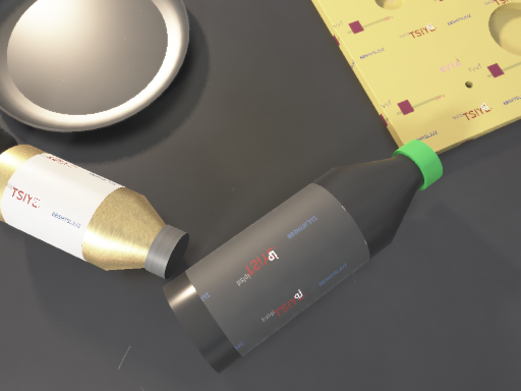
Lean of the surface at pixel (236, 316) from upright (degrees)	67
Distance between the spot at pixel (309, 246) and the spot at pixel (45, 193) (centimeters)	15.2
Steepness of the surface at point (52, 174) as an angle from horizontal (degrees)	26
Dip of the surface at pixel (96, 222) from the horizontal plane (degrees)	9
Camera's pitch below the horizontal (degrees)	72
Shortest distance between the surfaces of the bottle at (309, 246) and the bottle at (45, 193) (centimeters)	0.4
